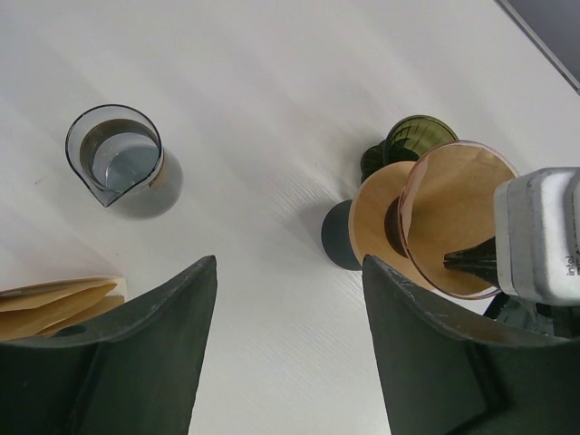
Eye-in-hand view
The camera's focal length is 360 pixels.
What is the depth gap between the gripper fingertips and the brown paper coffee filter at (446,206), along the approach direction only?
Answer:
11.6 centimetres
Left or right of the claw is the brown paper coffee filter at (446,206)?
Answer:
right
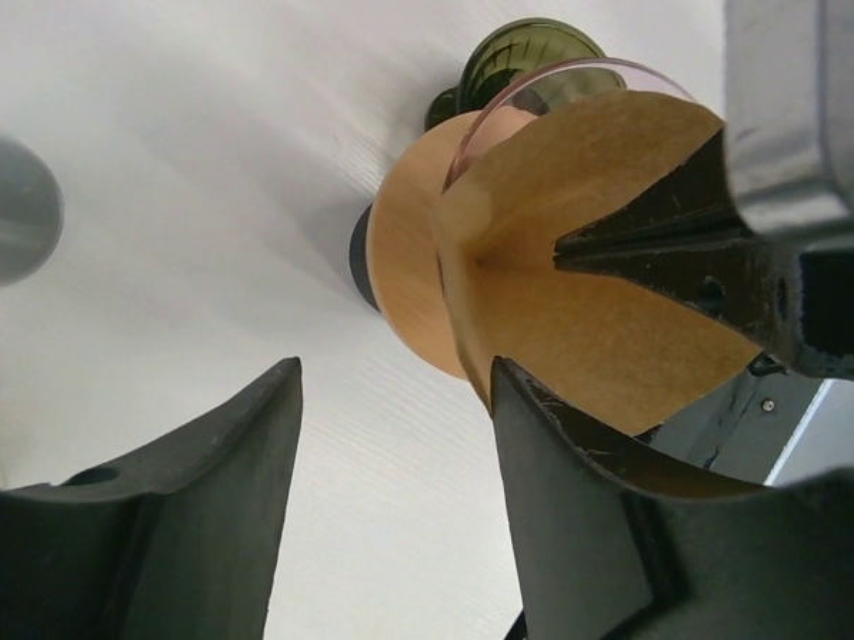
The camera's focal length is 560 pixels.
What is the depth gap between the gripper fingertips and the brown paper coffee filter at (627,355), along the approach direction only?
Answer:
1.6 centimetres
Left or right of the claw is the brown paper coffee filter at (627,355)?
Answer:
right
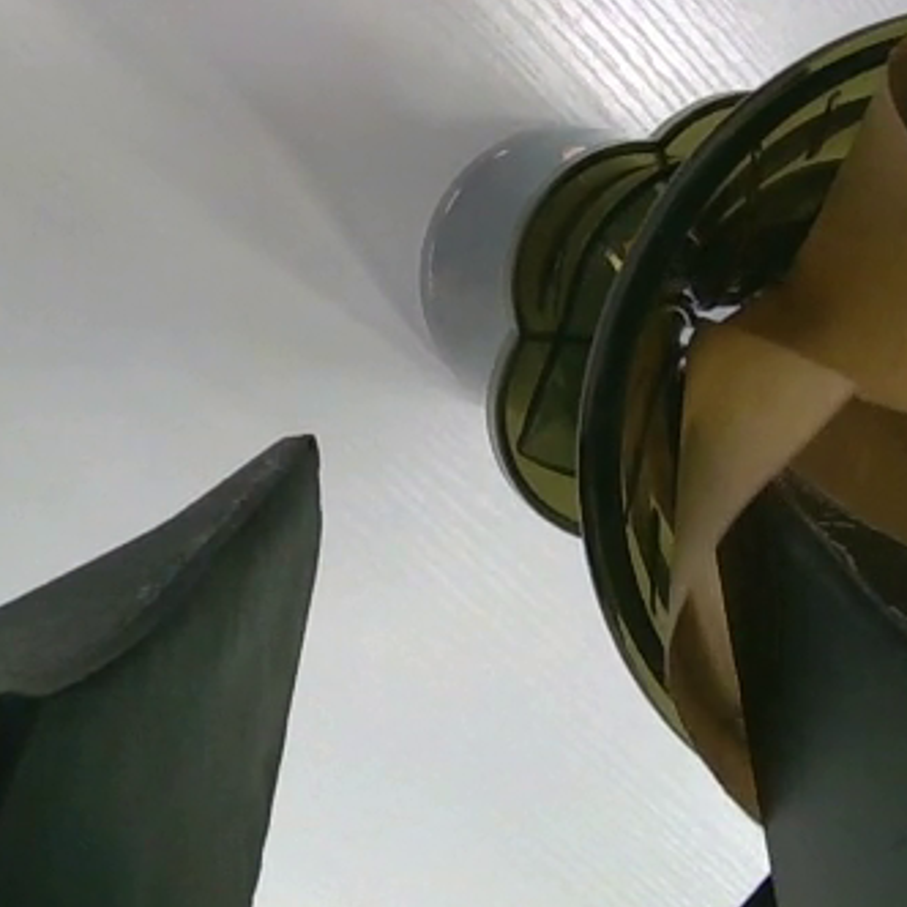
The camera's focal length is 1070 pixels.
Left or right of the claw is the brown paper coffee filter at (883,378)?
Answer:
right
